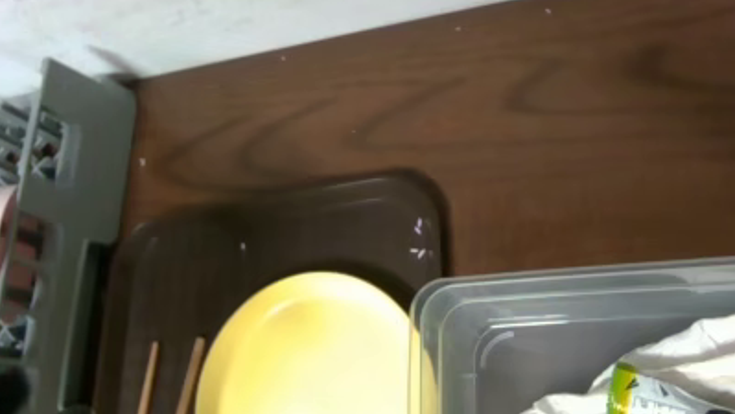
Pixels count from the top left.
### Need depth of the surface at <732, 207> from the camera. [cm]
approximately 37.1 cm

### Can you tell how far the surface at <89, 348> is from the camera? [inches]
approximately 20.3 in

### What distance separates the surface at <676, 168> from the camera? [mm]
approximately 393 mm

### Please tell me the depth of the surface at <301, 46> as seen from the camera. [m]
approximately 0.557 m

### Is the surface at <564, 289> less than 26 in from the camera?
yep

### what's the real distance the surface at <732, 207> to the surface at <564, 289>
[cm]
approximately 14.9 cm

